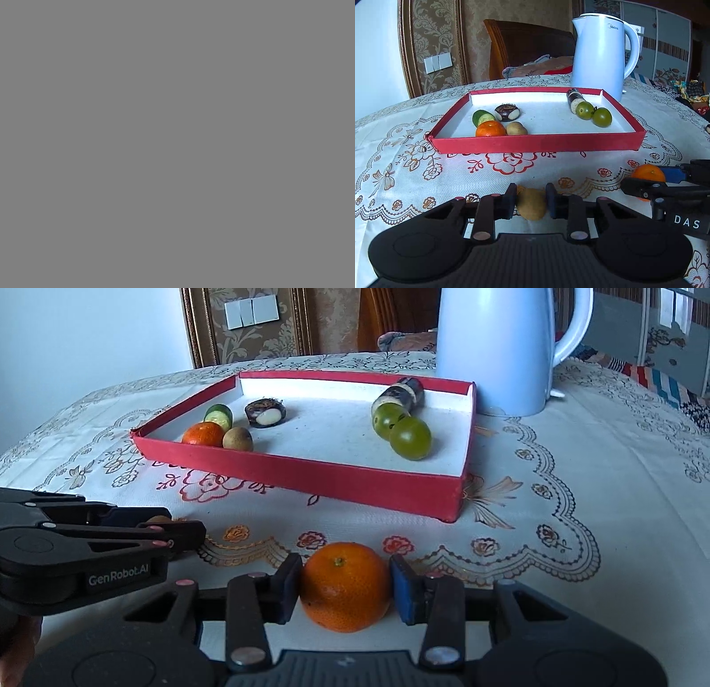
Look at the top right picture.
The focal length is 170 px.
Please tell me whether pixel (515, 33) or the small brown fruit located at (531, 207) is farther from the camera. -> pixel (515, 33)
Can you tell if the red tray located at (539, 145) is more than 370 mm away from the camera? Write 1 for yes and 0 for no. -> 0
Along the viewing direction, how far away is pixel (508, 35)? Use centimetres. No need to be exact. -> 105
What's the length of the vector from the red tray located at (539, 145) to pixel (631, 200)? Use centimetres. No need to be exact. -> 13
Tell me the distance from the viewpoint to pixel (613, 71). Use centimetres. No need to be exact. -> 34
